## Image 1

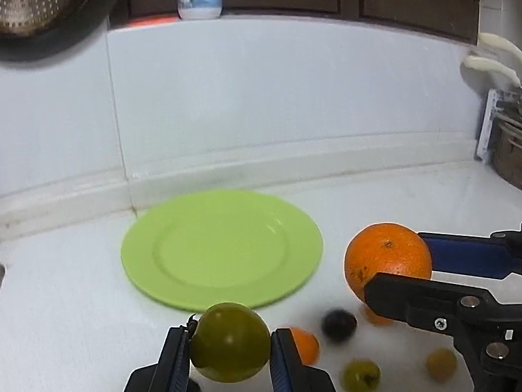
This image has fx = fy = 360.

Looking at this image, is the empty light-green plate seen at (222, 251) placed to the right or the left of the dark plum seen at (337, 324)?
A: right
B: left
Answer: B
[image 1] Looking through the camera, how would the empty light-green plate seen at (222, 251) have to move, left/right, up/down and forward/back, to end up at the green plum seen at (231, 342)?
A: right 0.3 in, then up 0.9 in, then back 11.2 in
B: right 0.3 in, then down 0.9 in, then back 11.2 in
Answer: B
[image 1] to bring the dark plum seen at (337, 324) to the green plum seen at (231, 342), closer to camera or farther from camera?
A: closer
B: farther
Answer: A
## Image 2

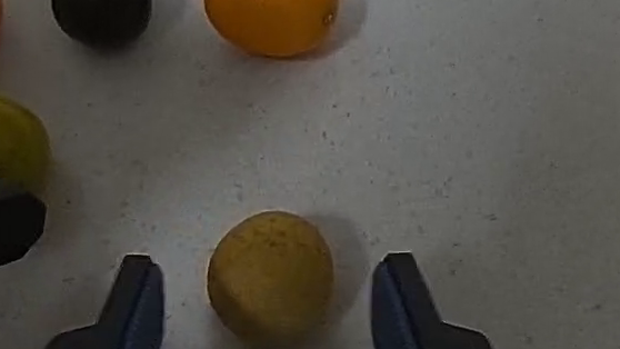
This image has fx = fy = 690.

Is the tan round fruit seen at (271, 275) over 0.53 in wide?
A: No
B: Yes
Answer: B
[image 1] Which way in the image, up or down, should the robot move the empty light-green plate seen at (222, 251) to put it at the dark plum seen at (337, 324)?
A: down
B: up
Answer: A
